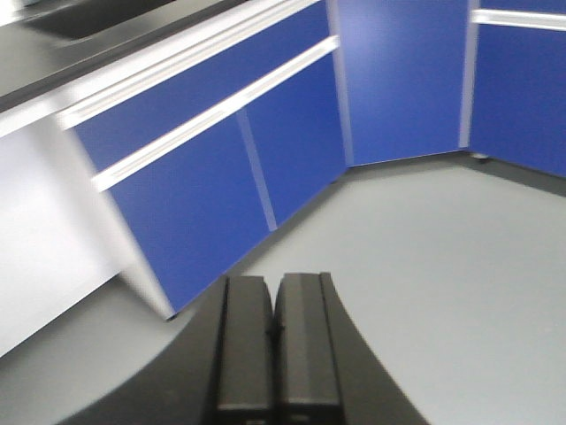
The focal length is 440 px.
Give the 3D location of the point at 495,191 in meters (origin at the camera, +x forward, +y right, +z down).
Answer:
(1.366, 0.688, -0.006)

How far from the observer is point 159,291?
3.508 feet

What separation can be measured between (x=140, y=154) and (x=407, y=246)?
0.785 metres

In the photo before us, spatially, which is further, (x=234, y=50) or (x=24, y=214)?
(x=24, y=214)

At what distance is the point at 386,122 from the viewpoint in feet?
4.600

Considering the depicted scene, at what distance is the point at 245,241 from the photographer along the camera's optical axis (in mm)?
1237

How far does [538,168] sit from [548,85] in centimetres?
26.4

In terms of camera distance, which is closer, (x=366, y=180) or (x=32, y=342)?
(x=32, y=342)

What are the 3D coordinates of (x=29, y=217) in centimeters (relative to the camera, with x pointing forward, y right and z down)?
(111.4, -61.8, 6.0)

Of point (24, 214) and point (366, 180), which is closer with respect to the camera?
point (24, 214)

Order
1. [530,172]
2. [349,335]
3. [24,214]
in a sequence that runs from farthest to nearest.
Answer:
1. [530,172]
2. [24,214]
3. [349,335]

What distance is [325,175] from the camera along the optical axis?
141.9cm

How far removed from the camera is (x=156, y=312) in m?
1.201

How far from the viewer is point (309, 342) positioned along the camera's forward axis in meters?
0.091

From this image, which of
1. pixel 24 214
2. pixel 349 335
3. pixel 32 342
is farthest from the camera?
pixel 32 342

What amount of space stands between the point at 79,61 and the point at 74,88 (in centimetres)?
4.8

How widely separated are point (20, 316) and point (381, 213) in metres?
1.082

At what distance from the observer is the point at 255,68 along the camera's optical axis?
107.2 centimetres

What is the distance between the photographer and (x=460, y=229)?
1.275 meters

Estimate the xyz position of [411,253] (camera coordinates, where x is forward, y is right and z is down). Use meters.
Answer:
(1.238, 0.390, 0.170)

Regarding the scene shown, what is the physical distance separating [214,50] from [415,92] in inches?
26.61

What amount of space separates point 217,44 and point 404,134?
727 mm

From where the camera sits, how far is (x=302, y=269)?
4.165 feet
